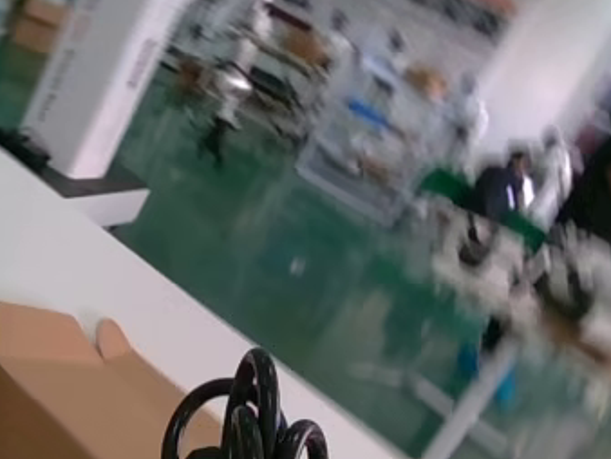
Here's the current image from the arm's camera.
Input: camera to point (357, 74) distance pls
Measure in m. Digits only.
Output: 6.23
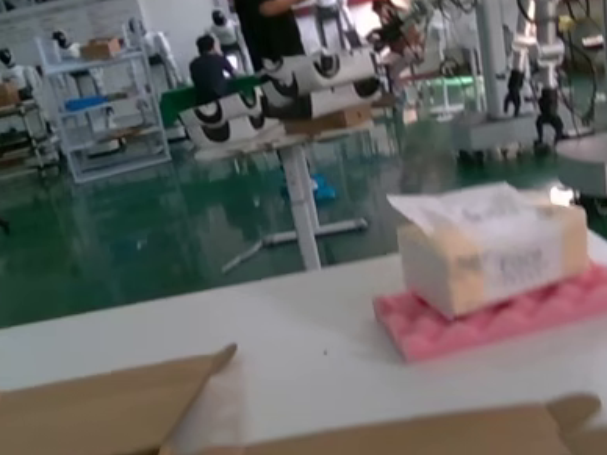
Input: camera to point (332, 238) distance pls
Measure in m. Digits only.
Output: 2.86
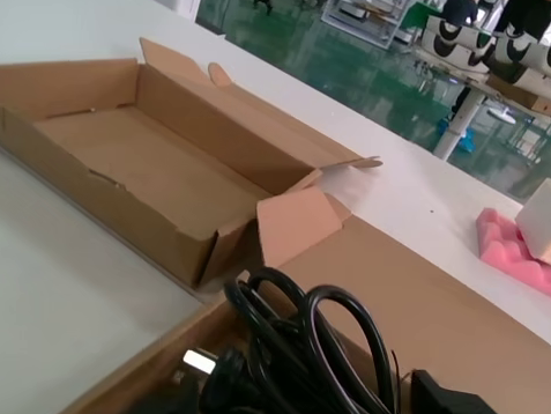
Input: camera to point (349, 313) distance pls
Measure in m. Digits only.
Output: 0.30
